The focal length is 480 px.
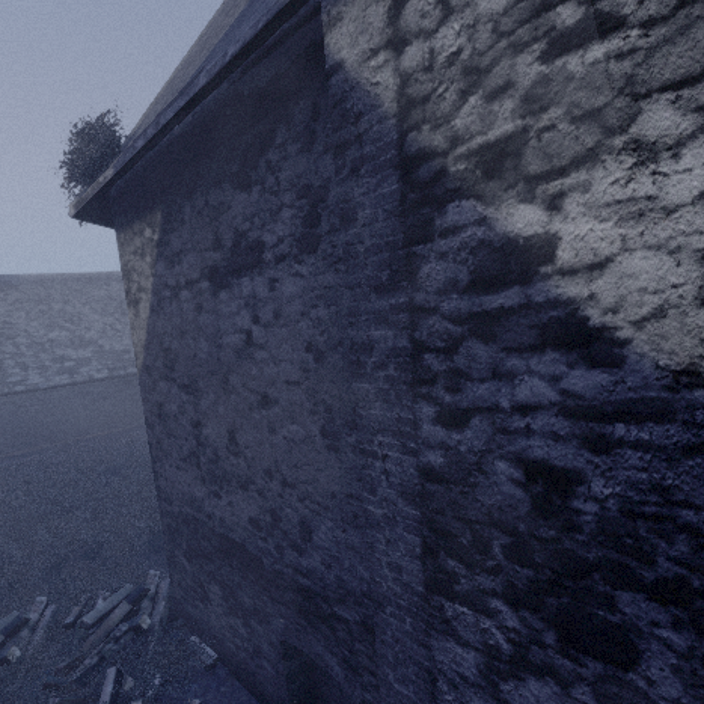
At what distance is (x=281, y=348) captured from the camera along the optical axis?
177 inches

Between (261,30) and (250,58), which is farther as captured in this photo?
(250,58)

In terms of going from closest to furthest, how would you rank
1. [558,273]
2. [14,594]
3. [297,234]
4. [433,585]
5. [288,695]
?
[558,273] < [433,585] < [297,234] < [288,695] < [14,594]

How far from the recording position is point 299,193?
4.01 metres

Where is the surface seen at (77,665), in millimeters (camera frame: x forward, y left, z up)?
(6410, 4037, -4614)

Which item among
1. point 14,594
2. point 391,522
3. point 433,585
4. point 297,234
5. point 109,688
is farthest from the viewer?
point 14,594

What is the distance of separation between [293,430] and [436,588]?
233cm

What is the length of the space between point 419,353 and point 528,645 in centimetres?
143

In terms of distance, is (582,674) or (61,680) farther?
(61,680)

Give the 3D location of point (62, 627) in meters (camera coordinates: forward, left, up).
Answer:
(7.52, 4.98, -4.75)

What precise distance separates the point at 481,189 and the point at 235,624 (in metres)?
6.45

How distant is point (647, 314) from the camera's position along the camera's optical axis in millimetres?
1709

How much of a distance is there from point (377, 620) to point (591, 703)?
1287 mm

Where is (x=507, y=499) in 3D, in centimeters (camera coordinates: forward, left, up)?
(217, -68, -66)

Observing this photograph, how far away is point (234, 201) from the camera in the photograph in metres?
4.76

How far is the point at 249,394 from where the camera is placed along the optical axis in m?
5.04

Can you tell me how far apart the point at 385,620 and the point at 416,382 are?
156 cm

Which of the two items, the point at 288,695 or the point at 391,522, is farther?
the point at 288,695

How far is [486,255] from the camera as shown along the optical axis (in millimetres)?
2117

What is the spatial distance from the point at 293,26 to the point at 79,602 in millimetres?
9269

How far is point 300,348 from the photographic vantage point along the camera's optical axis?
4.29 m

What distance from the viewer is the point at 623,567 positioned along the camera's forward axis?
1837 millimetres

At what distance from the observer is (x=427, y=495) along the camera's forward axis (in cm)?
251
